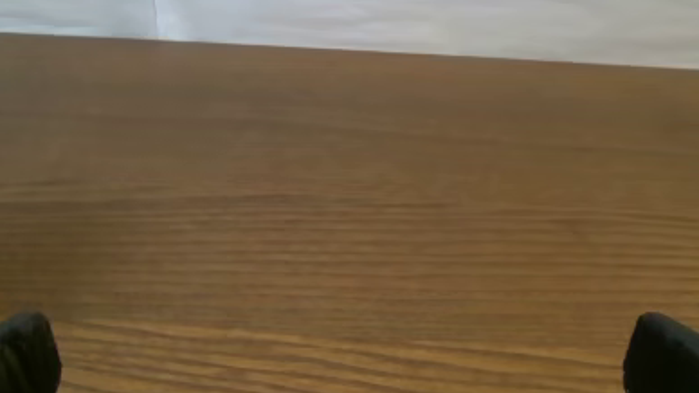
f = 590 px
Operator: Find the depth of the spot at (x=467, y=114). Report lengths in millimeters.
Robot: Close to 524 mm.
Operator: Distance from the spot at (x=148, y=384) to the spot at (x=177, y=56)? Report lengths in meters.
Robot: Around 0.399 m, point to point.
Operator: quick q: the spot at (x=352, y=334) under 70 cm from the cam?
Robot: yes
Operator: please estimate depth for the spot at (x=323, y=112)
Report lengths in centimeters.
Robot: The spot at (x=323, y=112) sits about 51.8 cm away.
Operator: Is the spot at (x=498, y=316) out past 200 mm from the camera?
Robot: yes
